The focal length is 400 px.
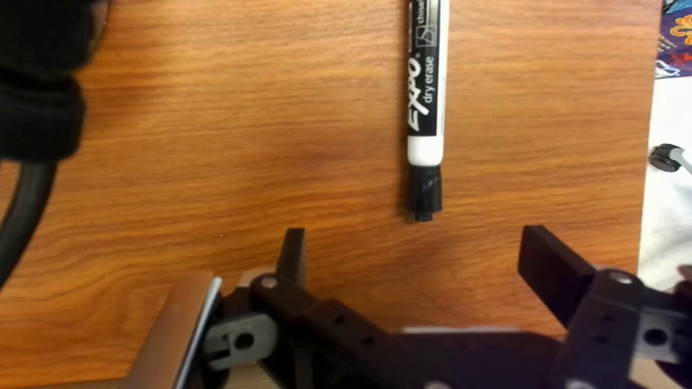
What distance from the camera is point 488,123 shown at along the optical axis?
0.210 meters

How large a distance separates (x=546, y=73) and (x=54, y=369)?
308mm

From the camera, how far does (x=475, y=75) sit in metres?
0.204

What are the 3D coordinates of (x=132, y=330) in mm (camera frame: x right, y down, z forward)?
(-117, 73, 216)

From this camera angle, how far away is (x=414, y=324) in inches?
9.07

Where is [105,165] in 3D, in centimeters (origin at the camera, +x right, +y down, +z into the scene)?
(-12.0, -1.5, 19.8)

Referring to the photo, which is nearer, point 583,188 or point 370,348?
point 370,348

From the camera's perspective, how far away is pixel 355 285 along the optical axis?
0.222 meters

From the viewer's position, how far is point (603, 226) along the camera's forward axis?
0.229 m

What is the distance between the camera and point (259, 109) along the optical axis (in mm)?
198

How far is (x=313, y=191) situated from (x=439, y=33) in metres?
0.100

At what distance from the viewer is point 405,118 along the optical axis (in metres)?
0.206

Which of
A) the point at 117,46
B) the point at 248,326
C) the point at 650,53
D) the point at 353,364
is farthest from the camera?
the point at 650,53

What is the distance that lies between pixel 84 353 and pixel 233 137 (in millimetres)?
145

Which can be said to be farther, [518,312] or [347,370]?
[518,312]

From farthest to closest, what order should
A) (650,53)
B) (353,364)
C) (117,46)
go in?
(650,53) → (117,46) → (353,364)

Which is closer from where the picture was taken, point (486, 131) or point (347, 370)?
point (347, 370)

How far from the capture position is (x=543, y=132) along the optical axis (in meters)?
0.214

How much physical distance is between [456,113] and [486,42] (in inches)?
1.49

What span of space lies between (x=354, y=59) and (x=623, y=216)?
17.8 centimetres

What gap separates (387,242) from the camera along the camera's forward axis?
0.219 metres

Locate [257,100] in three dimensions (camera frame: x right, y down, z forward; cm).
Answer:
(-4.5, -4.8, 19.7)

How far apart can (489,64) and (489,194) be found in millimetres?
69
